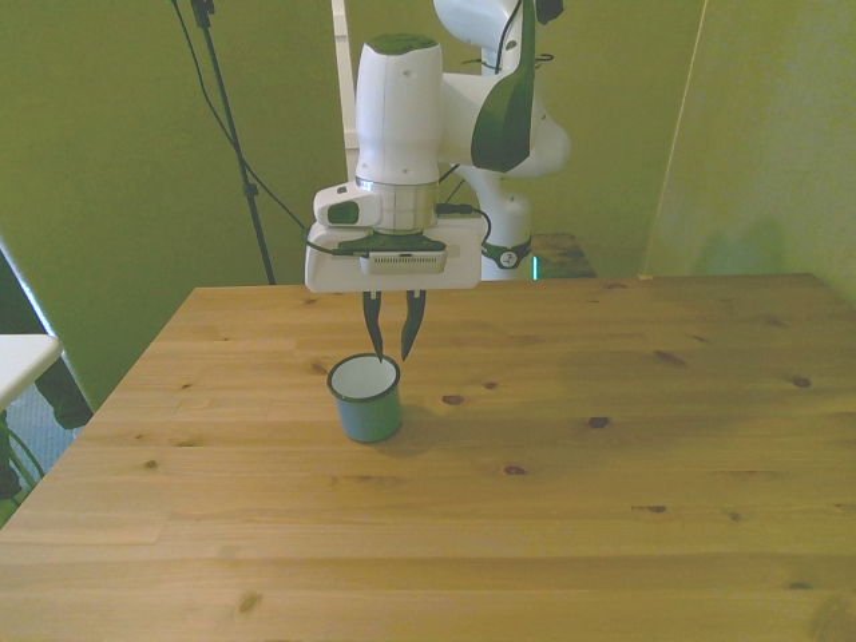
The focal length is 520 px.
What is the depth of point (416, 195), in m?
0.525
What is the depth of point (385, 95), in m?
0.480
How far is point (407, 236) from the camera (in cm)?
55.5
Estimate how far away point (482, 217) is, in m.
0.591
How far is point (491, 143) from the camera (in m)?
0.548
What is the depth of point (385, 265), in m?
0.578
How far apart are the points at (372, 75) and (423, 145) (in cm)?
7.7
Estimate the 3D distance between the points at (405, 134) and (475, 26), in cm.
27.3
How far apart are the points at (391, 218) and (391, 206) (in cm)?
1.3
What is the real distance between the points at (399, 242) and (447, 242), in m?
0.054
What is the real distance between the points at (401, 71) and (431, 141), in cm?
6.9
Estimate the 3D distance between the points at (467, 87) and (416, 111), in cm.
9.4
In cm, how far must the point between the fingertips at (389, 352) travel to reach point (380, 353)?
1.8
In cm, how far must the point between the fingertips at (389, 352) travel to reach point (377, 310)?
6.6
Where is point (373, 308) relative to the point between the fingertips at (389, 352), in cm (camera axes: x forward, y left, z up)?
-4.4, 1.5, 5.4
